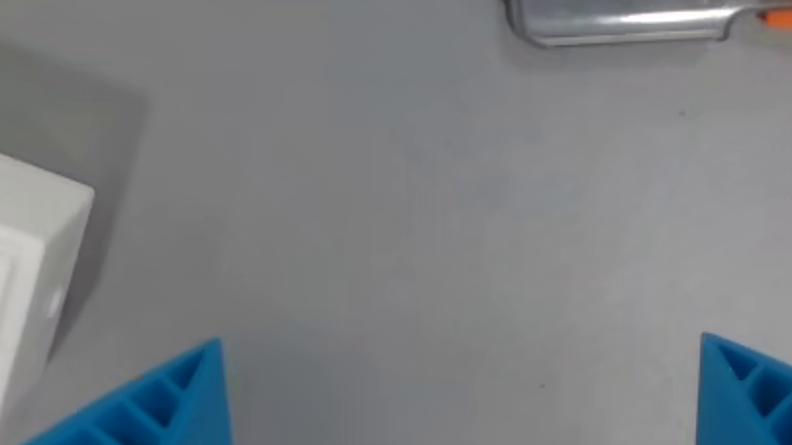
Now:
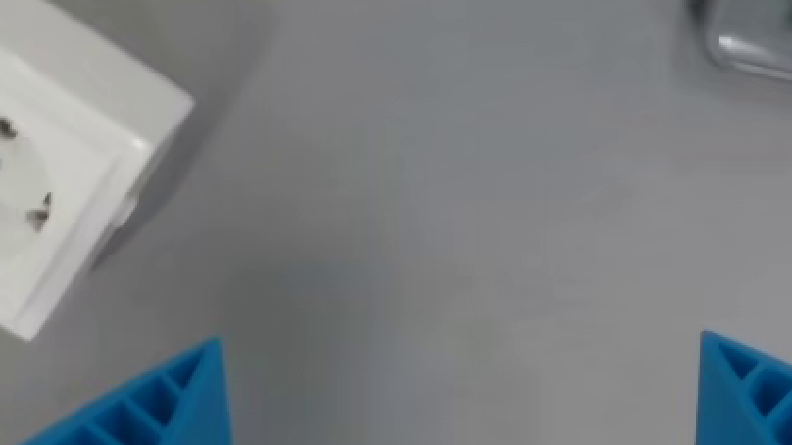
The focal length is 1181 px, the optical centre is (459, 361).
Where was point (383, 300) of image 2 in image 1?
[309, 326]
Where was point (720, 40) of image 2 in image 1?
[532, 23]
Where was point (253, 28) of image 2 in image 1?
[126, 115]
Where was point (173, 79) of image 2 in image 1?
[71, 177]
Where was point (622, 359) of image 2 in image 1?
[541, 329]
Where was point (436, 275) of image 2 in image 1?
[349, 292]
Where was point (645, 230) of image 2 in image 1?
[525, 207]
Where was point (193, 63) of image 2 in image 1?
[83, 158]
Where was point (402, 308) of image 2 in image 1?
[329, 329]
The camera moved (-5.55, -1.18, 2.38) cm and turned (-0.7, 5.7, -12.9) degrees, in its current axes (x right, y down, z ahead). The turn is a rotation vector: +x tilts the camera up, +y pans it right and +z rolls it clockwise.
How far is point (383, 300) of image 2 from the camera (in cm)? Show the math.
Match in image 1: (309, 326)
Lens distortion: small
With the camera's turn undone = (309, 326) rotated by (0.7, -5.7, 12.9) degrees = (202, 264)
Shift in x = 202 - 383 = -181 px
Pixels from centre = 202 - 459 = -257 px
Depth = (focal length * move right - pixels from centre * move ahead) / shift = (1181 * (-5.55) - (-257) * 2.38) / (-181) = (-6554.55 - (-611.66)) / (-181) = -5942.89 / (-181) = 32.8 cm
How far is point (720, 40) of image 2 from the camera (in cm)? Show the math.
Match in image 1: (532, 23)
Lens distortion: small
With the camera's turn undone = (532, 23) rotated by (0.7, -5.7, 12.9) degrees = (491, 21)
Shift in x = 491 - 720 = -229 px
Pixels from centre = 491 - 459 = 32 px
Depth = (focal length * move right - pixels from centre * move ahead) / shift = (1181 * (-5.55) - 32 * 2.38) / (-229) = (-6554.55 - 76.16) / (-229) = -6630.71 / (-229) = 29.0 cm
